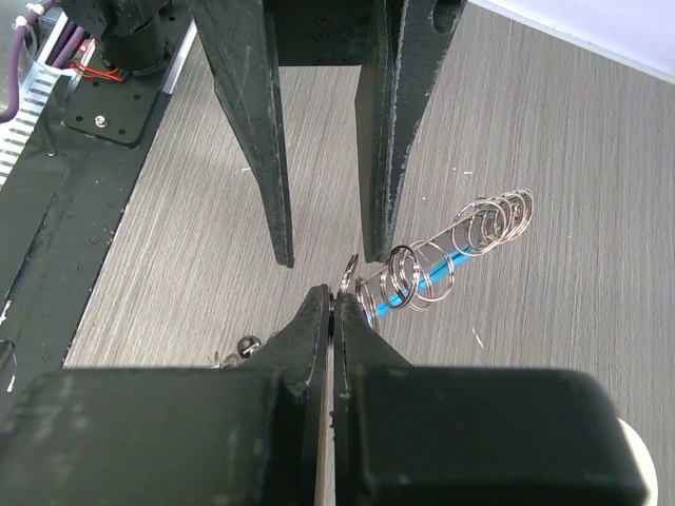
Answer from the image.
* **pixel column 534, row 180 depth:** 49.3 cm.
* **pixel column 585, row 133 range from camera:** 52.8 cm.
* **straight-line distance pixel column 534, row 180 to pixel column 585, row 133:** 11.4 cm.
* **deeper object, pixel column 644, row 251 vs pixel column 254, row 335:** Pixel column 644, row 251.
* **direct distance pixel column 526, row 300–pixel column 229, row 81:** 43.2 cm.
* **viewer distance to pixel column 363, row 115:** 14.1 cm.
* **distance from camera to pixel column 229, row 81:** 10.7 cm.
